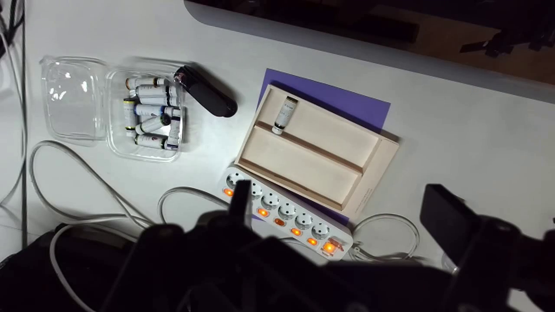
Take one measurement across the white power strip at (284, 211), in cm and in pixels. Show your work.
Actual size ≈ 31.0 cm
Edge pixels: (222, 176), (349, 249)
Size in the image = √((349 − 222)² + (249 − 176)²) = 146 px
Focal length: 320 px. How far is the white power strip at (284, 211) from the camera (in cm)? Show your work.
Distance = focal length × actual size ÷ size in the image = 320 × 31.0 ÷ 146 = 67.9 cm
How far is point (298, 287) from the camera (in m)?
0.079
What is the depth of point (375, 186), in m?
0.663
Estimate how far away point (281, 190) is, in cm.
67.8
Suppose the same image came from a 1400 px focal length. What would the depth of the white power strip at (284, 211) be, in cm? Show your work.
Distance = focal length × actual size ÷ size in the image = 1400 × 31.0 ÷ 146 = 297.3 cm
